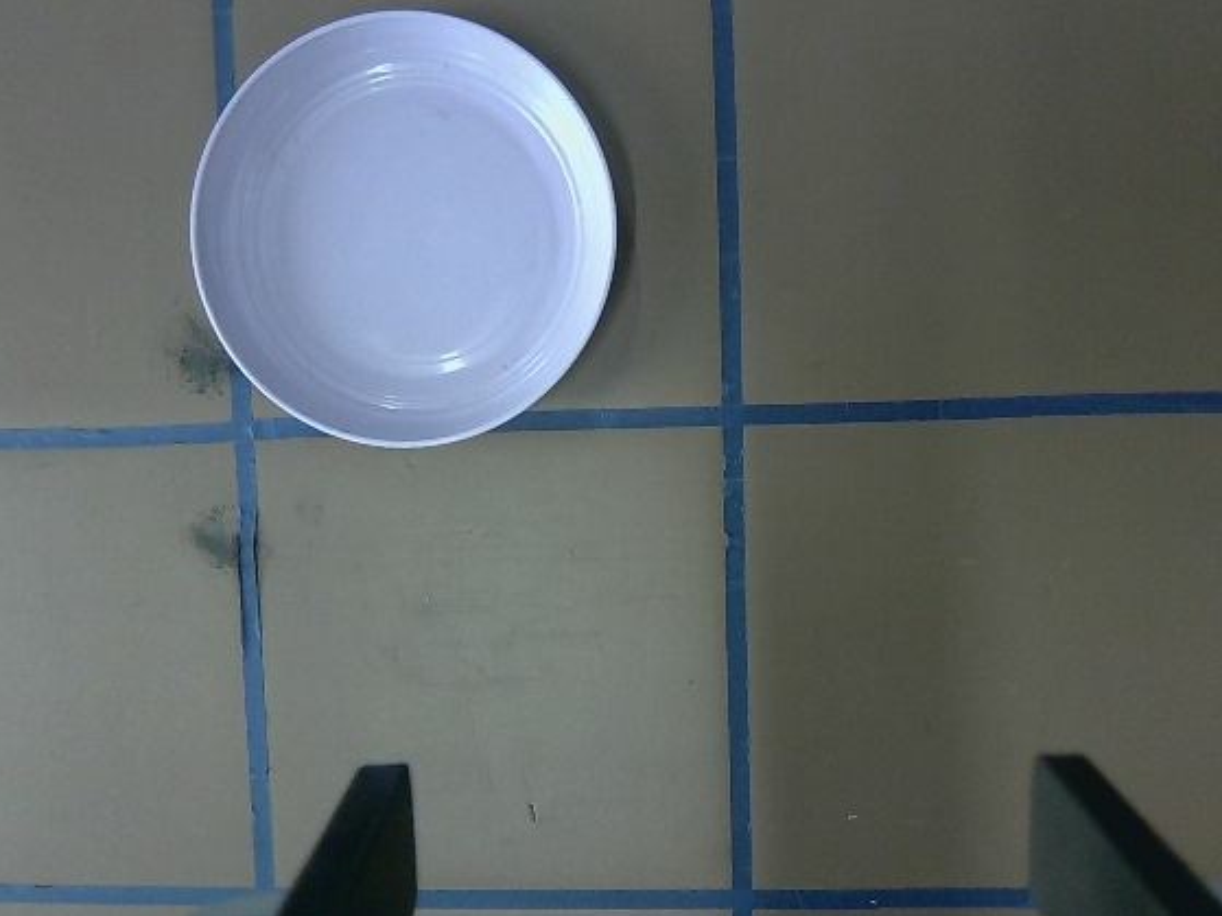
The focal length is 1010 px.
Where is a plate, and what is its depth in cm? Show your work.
Pixel: (403, 224)
Opposite edges: (404, 12), (404, 447)
Apparent span = 447 - 12 = 435 px
Real span ≈ 19.9 cm
Depth = focal length · real span / apparent span = 1010 · 19.9 / 435 = 46.2 cm
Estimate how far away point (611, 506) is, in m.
0.490
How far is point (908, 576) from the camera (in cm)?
48.4
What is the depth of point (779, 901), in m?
0.496
